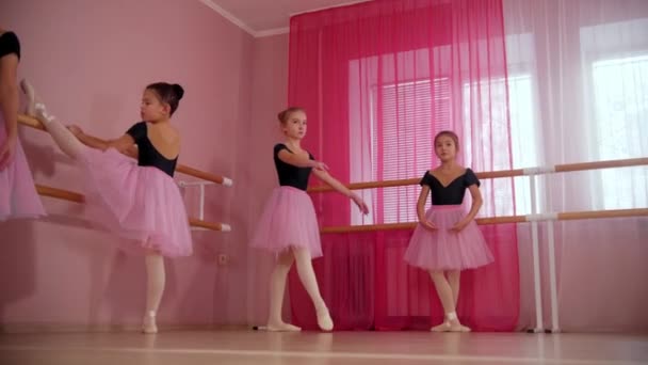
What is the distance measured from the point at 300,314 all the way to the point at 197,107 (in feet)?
4.75

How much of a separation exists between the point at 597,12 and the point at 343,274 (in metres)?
2.11

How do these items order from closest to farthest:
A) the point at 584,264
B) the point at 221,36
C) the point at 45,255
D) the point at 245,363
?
the point at 245,363 → the point at 45,255 → the point at 584,264 → the point at 221,36

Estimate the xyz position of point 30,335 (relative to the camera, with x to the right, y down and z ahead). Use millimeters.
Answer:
(-1146, 597, 2625)

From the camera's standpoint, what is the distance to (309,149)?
434 cm

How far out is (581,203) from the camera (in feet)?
12.1

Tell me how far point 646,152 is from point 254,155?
251 cm

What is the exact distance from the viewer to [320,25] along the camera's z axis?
4.51 m

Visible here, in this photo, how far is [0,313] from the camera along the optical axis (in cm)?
279

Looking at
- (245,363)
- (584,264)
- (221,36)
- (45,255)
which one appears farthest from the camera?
(221,36)

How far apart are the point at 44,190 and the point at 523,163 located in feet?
8.32

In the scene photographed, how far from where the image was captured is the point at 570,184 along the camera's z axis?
3738 mm

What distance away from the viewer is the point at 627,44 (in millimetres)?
3691

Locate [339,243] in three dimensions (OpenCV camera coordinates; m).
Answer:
(0.10, 0.38, 4.17)

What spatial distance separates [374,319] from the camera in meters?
3.96

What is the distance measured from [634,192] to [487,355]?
8.06 feet

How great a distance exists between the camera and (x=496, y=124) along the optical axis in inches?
152

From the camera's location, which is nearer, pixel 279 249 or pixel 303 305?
pixel 279 249

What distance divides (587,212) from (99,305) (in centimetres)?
246

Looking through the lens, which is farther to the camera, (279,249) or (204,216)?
(204,216)

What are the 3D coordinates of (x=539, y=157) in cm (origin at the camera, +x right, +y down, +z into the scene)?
(122, -14, 382)

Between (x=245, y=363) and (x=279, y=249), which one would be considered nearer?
(x=245, y=363)

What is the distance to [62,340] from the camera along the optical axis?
2.14 m
